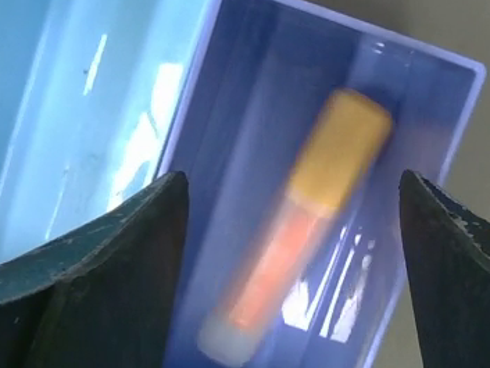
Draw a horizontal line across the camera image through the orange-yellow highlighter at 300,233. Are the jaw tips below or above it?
In the camera image, the jaw tips are above the orange-yellow highlighter at 300,233.
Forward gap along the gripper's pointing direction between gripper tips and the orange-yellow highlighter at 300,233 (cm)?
The orange-yellow highlighter at 300,233 is 1.8 centimeters ahead.
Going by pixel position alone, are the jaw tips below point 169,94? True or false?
True.
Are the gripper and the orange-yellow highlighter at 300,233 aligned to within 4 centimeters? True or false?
false
